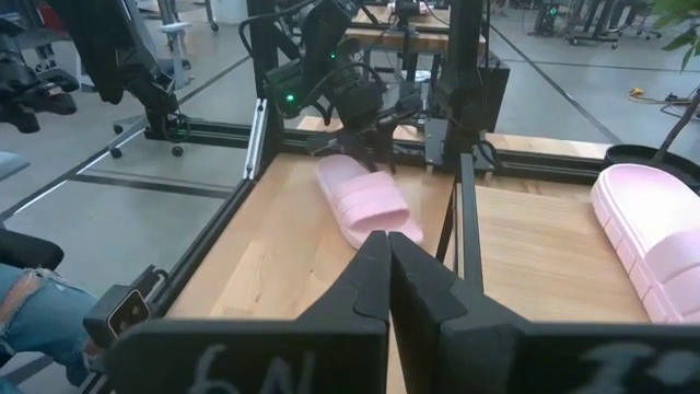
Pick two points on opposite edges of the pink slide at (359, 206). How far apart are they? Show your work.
Physical span ≈ 10.5 cm
Endpoints: (336, 219), (397, 187)
Span in the image = sqrt((397 - 336)^2 + (219 - 187)^2) = 69 px
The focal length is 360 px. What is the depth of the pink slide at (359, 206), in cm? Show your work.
Depth = focal length * physical span / span in the image = 360 * 10.5 / 69 = 54.8 cm
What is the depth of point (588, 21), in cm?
482.7
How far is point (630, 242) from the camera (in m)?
0.259
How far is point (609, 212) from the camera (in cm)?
29.4
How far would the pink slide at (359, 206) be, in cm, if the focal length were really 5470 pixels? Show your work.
Depth = focal length * physical span / span in the image = 5470 * 10.5 / 69 = 832.4 cm
